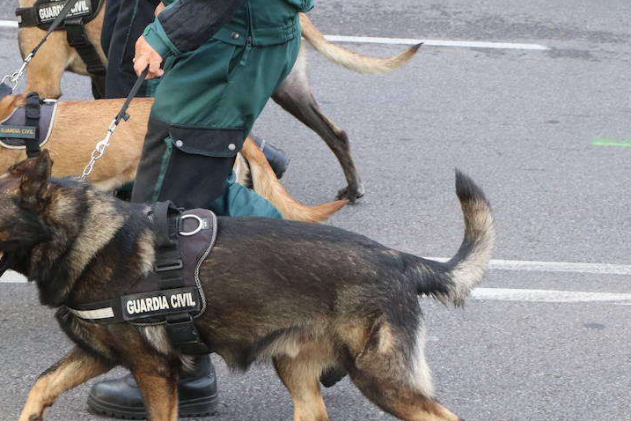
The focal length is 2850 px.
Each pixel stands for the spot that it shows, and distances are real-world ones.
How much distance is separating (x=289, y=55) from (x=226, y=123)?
349mm

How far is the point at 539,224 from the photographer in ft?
39.2

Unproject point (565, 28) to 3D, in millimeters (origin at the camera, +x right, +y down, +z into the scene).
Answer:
(1550, -1128, 17710)

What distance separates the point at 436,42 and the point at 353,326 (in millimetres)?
9307

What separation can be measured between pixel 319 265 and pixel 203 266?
0.32 metres

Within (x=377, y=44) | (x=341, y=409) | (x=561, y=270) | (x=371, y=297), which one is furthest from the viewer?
(x=377, y=44)

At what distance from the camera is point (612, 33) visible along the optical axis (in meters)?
17.6

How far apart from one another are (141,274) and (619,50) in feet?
31.1

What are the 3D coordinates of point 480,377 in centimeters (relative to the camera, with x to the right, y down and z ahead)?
(54, 54, 935)

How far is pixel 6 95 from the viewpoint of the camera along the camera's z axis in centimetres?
1066

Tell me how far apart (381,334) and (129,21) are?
2798mm

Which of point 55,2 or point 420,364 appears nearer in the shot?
point 420,364

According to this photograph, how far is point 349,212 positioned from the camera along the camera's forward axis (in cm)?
1211

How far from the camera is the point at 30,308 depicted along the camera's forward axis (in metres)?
10.2

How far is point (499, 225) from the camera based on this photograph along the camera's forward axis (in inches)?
468

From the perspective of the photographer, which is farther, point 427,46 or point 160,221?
point 427,46

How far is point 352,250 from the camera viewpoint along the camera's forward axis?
25.6 feet

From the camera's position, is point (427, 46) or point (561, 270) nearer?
point (561, 270)

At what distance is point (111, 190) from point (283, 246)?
2.45 metres

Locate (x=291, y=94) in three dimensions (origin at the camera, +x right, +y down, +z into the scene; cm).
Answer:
(-10, -50, 1228)

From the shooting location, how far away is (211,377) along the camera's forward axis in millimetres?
8877

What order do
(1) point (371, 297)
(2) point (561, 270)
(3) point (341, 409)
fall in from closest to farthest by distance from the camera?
(1) point (371, 297)
(3) point (341, 409)
(2) point (561, 270)

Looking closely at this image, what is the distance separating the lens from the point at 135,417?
28.8 feet
